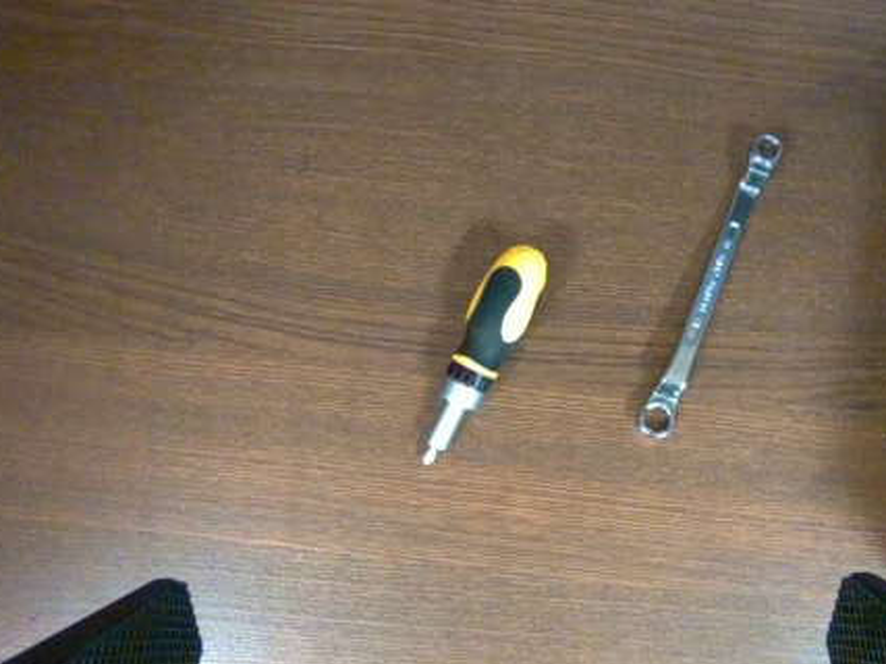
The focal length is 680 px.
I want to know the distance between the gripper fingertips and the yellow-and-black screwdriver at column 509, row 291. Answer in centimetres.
From the fingertips, the distance to the yellow-and-black screwdriver comes to 24.1 centimeters.
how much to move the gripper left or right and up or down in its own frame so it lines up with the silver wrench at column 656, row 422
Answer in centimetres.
To center the silver wrench at column 656, row 422 on the tool axis, the gripper moves 7.2 centimeters to the right and 10.4 centimeters down.
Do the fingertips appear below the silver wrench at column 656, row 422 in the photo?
Yes.
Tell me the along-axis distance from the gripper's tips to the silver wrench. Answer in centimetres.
Along the tool axis, the silver wrench sits beyond the tool tip by 23.3 centimeters.
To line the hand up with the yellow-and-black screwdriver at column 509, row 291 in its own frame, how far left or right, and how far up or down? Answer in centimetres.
The sideways and vertical offset from the gripper's axis to the yellow-and-black screwdriver at column 509, row 291 is 0.4 centimeters to the left and 3.5 centimeters down.
